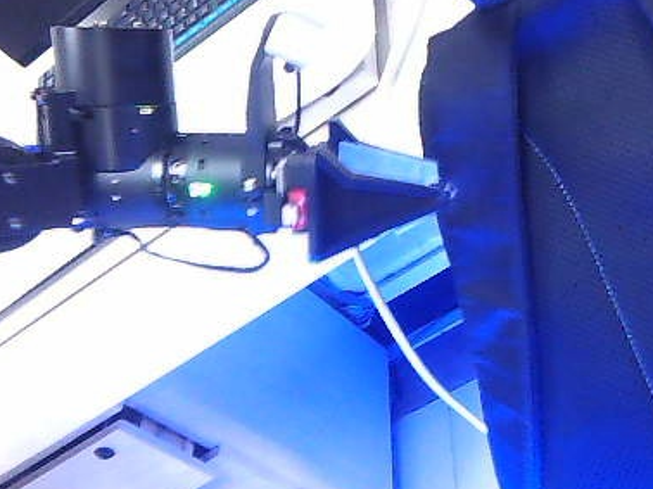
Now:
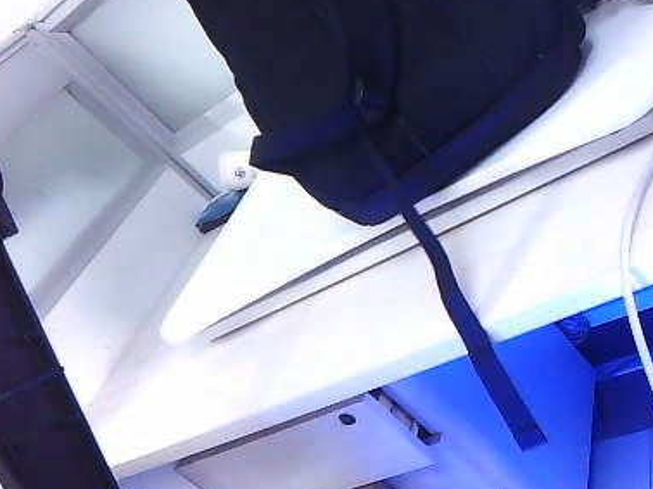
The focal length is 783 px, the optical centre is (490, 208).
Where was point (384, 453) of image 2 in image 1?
[157, 480]
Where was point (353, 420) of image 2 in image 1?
[112, 453]
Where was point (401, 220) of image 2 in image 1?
hidden
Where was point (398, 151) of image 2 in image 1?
hidden
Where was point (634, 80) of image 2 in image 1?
[340, 40]
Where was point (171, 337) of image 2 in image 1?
out of view
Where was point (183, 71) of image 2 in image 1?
out of view
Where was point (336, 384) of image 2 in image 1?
[64, 414]
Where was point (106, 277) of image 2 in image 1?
out of view
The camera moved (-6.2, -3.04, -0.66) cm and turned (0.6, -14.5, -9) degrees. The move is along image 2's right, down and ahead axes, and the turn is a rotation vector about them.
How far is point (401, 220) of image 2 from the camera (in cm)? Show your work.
Same point in image 1: hidden, so can't triangulate
Estimated depth ~ 85.8 cm
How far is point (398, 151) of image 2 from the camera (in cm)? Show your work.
Same point in image 1: hidden, so can't triangulate
Estimated depth ~ 80.9 cm
